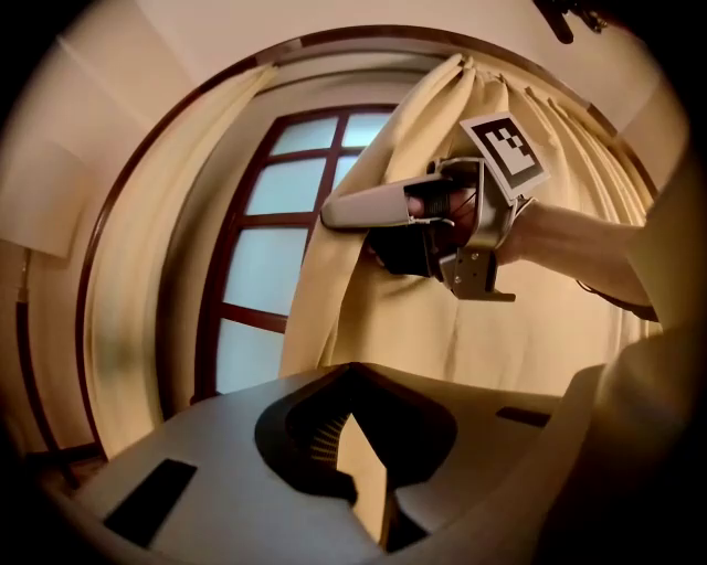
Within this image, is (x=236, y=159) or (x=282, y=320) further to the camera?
(x=236, y=159)

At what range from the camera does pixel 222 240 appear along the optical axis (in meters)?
0.428

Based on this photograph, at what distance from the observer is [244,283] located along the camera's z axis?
15.50 inches

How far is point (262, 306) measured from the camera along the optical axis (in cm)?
37.3

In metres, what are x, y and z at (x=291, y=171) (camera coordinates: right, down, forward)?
(-0.188, -0.343, 0.452)

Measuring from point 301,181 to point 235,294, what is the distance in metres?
0.367

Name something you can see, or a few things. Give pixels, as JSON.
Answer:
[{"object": "window", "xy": [276, 248]}]

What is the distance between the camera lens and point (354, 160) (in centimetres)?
42.6

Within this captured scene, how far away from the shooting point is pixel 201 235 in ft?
1.426

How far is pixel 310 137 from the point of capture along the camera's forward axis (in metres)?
0.481

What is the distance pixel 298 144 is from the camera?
1.579 ft

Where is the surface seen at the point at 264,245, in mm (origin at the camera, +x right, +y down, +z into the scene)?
(-228, -93, 407)

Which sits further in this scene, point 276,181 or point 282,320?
point 276,181

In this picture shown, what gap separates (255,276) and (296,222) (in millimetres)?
174

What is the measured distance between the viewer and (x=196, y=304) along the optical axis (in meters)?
0.387

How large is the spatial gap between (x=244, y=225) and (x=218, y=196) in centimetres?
20.9

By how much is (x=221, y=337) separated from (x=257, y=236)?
295 mm
